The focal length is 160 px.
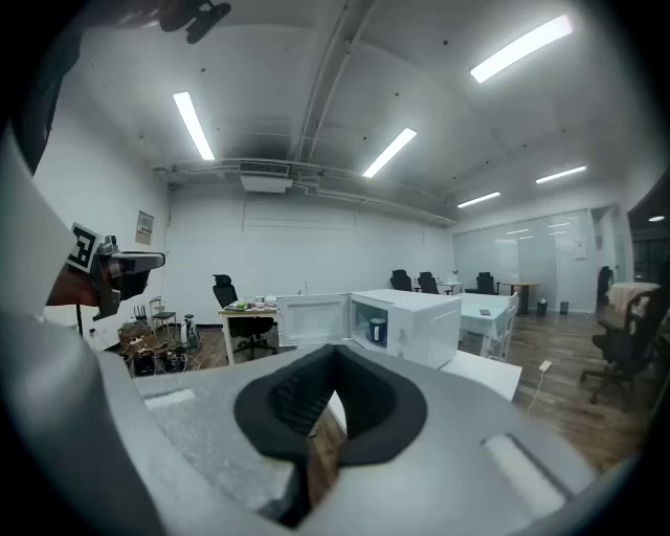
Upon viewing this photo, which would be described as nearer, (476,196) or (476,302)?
(476,302)

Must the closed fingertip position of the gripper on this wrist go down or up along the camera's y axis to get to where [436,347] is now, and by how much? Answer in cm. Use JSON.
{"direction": "down", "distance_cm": 24.2}

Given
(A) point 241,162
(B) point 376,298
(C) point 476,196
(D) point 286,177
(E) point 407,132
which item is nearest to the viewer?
(B) point 376,298

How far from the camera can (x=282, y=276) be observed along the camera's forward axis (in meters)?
3.462

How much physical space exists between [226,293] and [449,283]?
4768mm

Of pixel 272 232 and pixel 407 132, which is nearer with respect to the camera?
pixel 407 132

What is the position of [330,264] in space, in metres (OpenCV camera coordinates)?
(-0.128, -0.072, 3.817)

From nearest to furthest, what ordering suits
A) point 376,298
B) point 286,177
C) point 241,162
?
point 376,298
point 241,162
point 286,177

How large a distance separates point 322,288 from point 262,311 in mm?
2223

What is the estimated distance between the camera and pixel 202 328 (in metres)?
2.821

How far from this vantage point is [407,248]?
462.0 centimetres

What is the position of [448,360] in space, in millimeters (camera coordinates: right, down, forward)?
(500, 413, 550)

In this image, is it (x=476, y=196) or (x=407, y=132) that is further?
(x=476, y=196)

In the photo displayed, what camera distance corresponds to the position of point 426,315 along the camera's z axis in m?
0.451

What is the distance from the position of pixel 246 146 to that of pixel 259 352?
377.8 centimetres

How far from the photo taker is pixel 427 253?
16.107 ft

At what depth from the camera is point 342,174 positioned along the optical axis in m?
3.395

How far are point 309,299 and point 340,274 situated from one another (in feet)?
10.220

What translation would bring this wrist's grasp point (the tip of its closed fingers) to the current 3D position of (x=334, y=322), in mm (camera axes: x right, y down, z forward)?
(1, 251, 727)

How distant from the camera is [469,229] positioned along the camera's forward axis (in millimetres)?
4535

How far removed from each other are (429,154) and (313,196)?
307.1cm

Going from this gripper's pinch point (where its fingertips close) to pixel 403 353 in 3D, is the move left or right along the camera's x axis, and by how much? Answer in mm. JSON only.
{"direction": "right", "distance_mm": 218}

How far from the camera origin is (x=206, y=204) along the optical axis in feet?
9.618

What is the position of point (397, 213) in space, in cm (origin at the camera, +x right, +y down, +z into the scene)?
(191.1, -168.3, 456.8)

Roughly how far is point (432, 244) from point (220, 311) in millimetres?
6031

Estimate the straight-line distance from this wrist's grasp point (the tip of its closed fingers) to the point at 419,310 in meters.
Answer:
0.427

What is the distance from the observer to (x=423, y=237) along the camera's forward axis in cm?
489.6
